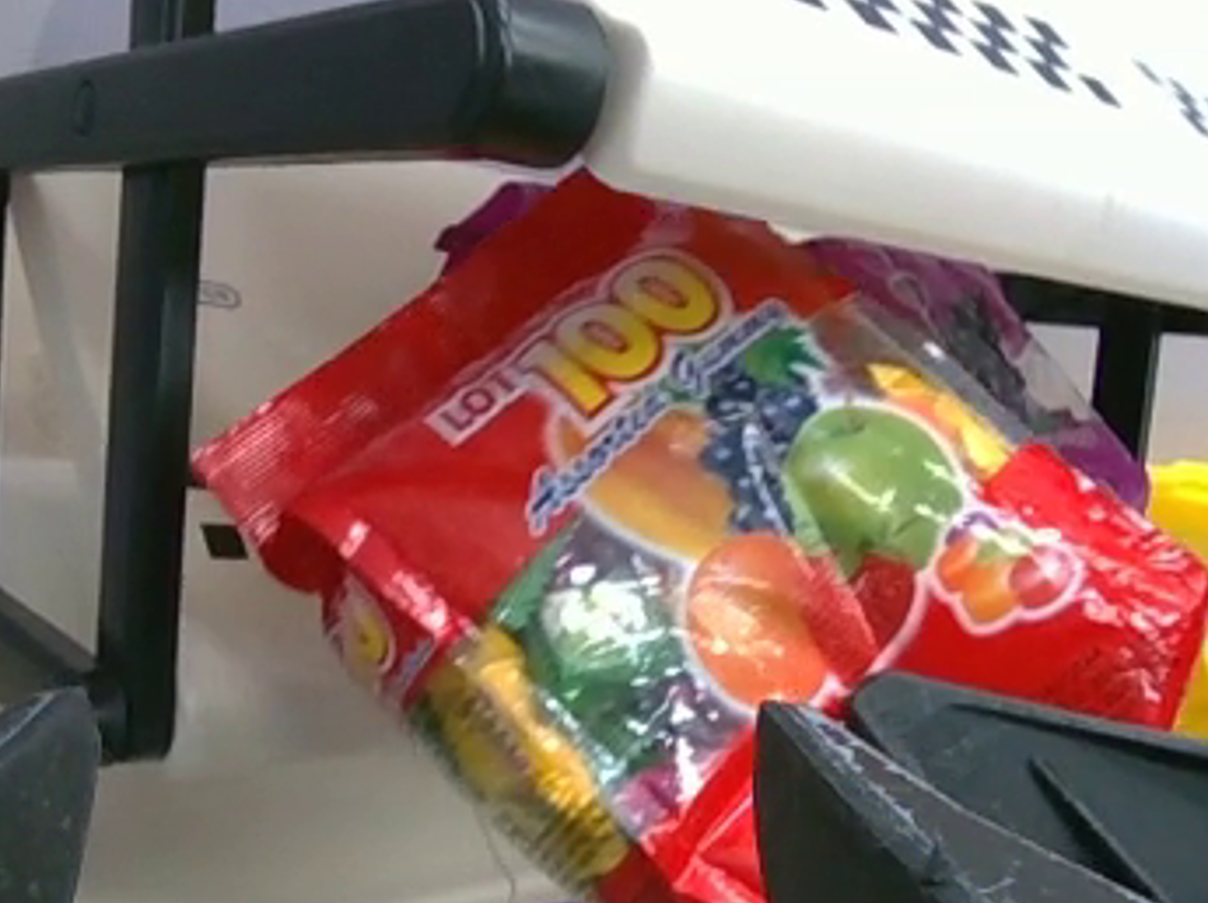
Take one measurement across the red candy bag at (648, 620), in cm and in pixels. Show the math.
Real span ≈ 13.6 cm
Opposite edges: (467, 790), (938, 351)
Apparent span = √((938 − 467)² + (790 − 351)²) = 644 px
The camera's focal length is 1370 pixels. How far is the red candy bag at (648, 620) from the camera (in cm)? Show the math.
Distance from the camera = focal length × real span / apparent span = 1370 × 13.6 / 644 = 28.9 cm
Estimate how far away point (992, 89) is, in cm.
30.8
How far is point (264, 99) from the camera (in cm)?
25.4
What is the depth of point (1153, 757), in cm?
25.4
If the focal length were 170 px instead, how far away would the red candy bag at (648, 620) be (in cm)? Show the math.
Distance from the camera = focal length × real span / apparent span = 170 × 13.6 / 644 = 3.6 cm
